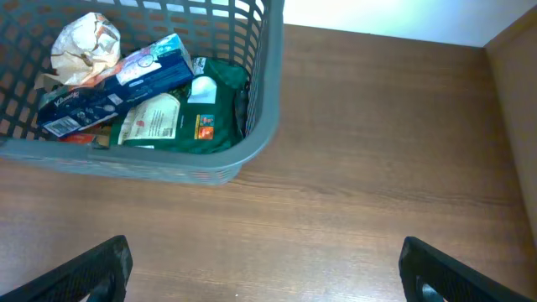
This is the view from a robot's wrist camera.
**What distance along the pointing axis separates the jaws from the green pouch?
[A] 34.1 cm
[B] 7.8 cm
[C] 16.3 cm
[D] 3.8 cm**
A

**Is the green pouch located at the right of the gripper, in this picture?
[A] No
[B] Yes**
A

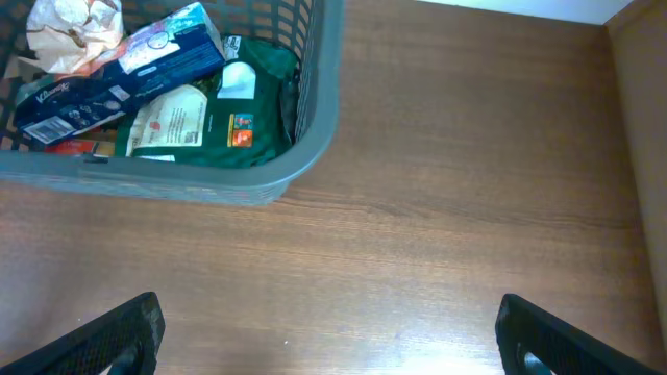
**What distance along the pointing axis separates the jaws from the green pouch?
[A] 32.8 cm
[B] 16.0 cm**
A

**Is the green pouch located at the right of the gripper, in this picture?
[A] Yes
[B] No**
B

